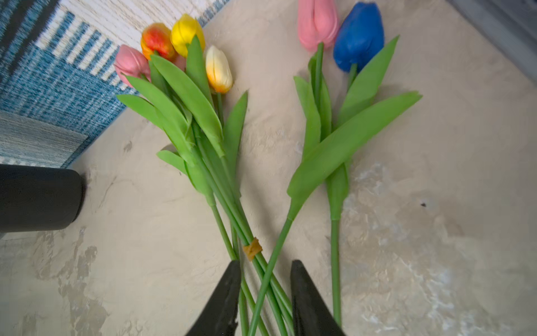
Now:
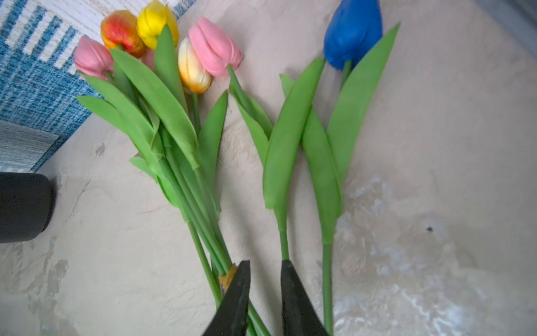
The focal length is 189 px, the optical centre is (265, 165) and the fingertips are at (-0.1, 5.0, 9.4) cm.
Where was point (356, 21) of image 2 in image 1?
[363, 31]
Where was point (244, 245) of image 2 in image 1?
[261, 225]
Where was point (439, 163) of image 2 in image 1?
[431, 150]
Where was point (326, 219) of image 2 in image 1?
[334, 199]
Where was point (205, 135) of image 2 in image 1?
[228, 130]
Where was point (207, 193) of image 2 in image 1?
[231, 179]
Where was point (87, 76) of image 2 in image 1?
[128, 77]
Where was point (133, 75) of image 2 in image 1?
[169, 76]
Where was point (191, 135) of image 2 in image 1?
[218, 128]
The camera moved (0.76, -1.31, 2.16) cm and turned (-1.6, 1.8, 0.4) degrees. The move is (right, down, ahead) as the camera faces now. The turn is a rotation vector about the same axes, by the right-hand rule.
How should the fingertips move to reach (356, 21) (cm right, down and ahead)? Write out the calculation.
In image 1: (363, 31)
Lens distortion: small
With the camera's turn undone = (363, 31) rotated by (1.6, -1.8, -0.4) degrees = (357, 24)
Disparity in y = 24 - 21 = 3 px, too small to triangulate
Depth by eye ≈ 10.7 cm
Right of the camera ≈ 5.1 cm
Down from the camera ≈ -7.6 cm
From the fingertips = (right, down, depth) - fingertips = (5.1, -7.6, 10.7) - (-0.1, 5.0, 9.4) = (5.2, -12.6, 1.3) cm
Between the fingers? no
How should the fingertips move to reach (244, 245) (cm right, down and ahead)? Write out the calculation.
In image 1: (261, 225)
Lens distortion: small
With the camera's turn undone = (261, 225) rotated by (1.6, -1.8, -0.4) degrees = (256, 219)
Disparity in y = 219 - 245 = -26 px
Pixels from centre = 219 - 165 = 54 px
Depth = (focal length × move down - pixels from centre × move ahead) / disparity = (189 × (-1.31) - 54 × 2.16) / (-26) = (-247.59 - 116.64) / (-26) = -364.23 / (-26) = 14.0 cm
Right of the camera ≈ -1.6 cm
Down from the camera ≈ 5.5 cm
From the fingertips = (right, down, depth) - fingertips = (-1.6, 5.5, 14.0) - (-0.1, 5.0, 9.4) = (-1.5, 0.5, 4.6) cm
Between the fingers? no
